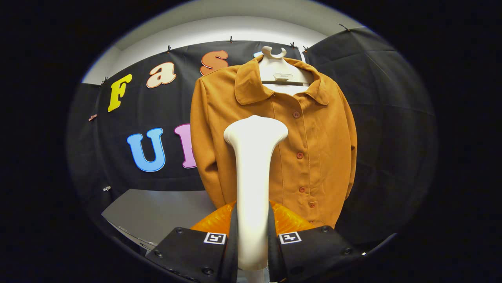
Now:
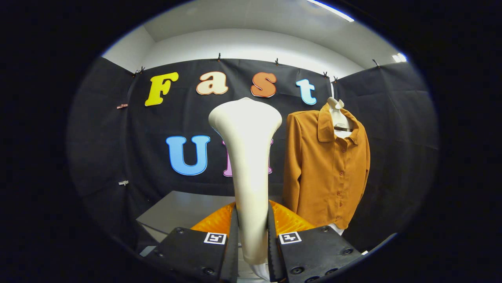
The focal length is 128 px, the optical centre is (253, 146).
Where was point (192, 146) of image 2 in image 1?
[148, 141]
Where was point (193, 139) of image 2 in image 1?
[148, 134]
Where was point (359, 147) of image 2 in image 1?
[331, 110]
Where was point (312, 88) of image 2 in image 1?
hidden
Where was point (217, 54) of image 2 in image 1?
[167, 47]
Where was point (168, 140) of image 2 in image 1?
[128, 139]
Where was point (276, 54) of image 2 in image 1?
[233, 34]
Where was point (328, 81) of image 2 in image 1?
[297, 51]
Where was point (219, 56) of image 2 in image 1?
[169, 48]
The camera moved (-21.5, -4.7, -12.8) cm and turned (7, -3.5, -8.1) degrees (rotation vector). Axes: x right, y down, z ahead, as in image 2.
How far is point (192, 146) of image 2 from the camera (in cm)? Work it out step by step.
In image 1: (148, 141)
Lens distortion: too large to triangulate
Estimated depth: about 79.0 cm
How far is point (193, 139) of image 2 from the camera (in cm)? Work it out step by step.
In image 1: (148, 134)
Lens distortion: too large to triangulate
Estimated depth: about 79.0 cm
